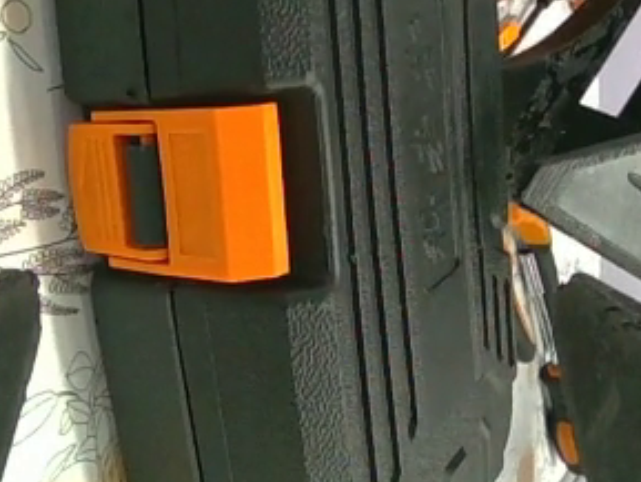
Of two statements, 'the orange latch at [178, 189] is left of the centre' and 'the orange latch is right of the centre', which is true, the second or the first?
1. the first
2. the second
1. the first
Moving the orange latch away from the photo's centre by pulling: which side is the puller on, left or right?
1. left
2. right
1. left
